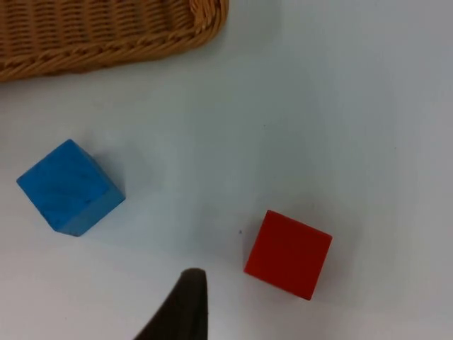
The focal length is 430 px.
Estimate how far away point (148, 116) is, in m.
0.373
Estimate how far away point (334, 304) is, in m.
0.333
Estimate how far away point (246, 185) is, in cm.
35.7
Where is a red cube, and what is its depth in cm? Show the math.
Location: (288, 254)
Edge pixels: (255, 241), (322, 268)
Span in the image = sqrt((322 - 255)**2 + (268 - 241)**2) = 72 px
Physical span ~ 4.7 cm
Distance = focal length * physical span / span in the image = 430 * 4.7 / 72 = 28.1 cm
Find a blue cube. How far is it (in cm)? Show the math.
Location: (70, 187)
Edge pixels: (44, 158), (97, 222)
Span in the image = sqrt((97 - 44)**2 + (222 - 158)**2) = 83 px
Physical span ~ 6.4 cm
Distance = focal length * physical span / span in the image = 430 * 6.4 / 83 = 33.2 cm
